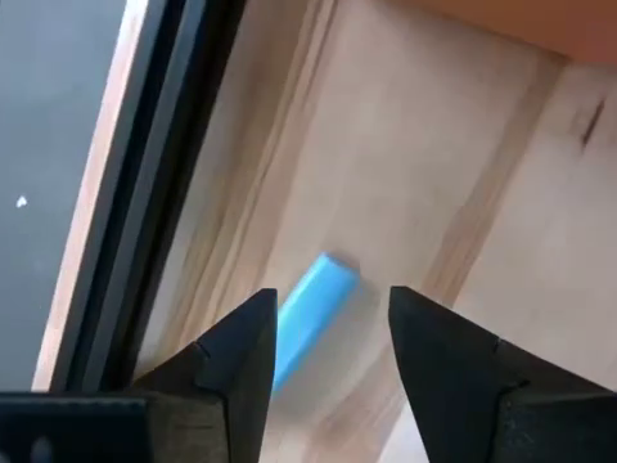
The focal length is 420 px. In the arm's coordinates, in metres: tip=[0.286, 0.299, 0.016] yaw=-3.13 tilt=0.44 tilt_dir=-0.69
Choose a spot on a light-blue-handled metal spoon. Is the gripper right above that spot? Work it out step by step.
Light-blue-handled metal spoon: at (311, 315)
Where the gripper would land: (353, 296)
Offset right in the picture ~ -0.012 m
Offset up in the picture ~ -0.006 m
Picture right, in the arm's axes = (cos(yaw), sin(yaw)) = (cos(-3.13), sin(-3.13)) = (-1.000, -0.012)
Picture up, in the arm's axes = (-sin(yaw), cos(yaw)) = (0.012, -1.000)
Move = offset right * picture right + offset up * picture up = -0.012 * (-1.000, -0.012) + (-0.006) * (0.012, -1.000) = (0.012, 0.006) m
New position = tip + move = (0.286, 0.299) + (0.012, 0.006) = (0.298, 0.305) m
Distance to move = sqrt(0.012**2 + 0.006**2) = 0.013 m
Lined up (within 0.02 m)? 0.013 < 0.02, so yes
